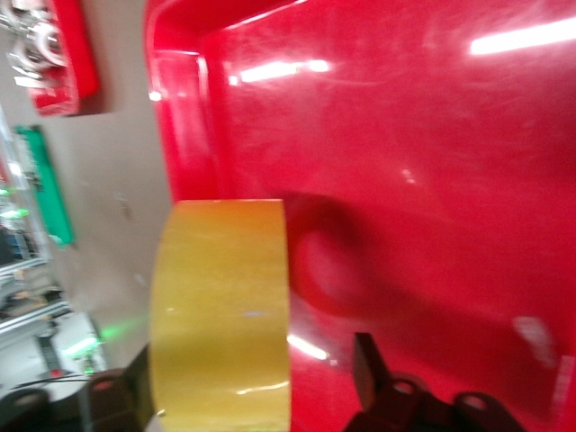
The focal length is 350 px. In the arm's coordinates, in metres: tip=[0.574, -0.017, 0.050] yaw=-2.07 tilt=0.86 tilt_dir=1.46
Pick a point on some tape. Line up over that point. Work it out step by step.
Tape: at (220, 305)
Going straight down, the gripper lands at: (339, 296)
Offset right in the image ≈ 0.016 m (measured in the arm's xy plane; from this camera angle, the point appears left of the landing spot)
Offset up in the image ≈ 0.048 m (measured in the arm's xy plane; from this camera angle, the point appears below the landing spot)
Image right, in the arm's axes = (cos(yaw), sin(yaw)) = (cos(-2.07), sin(-2.07)) = (-0.479, -0.878)
Image up, in the arm's axes = (-sin(yaw), cos(yaw)) = (0.878, -0.479)
Move = offset right * image right + offset up * image up = 0.016 * (-0.479, -0.878) + 0.048 * (0.878, -0.479) = (0.034, -0.037) m
Target = tip + move = (0.574, -0.017) + (0.034, -0.037) = (0.608, -0.054) m
Length of the move = sqrt(0.034^2 + (-0.037)^2) = 0.050 m
Lined up before moving (within 0.02 m)? 0.050 >= 0.02, so no
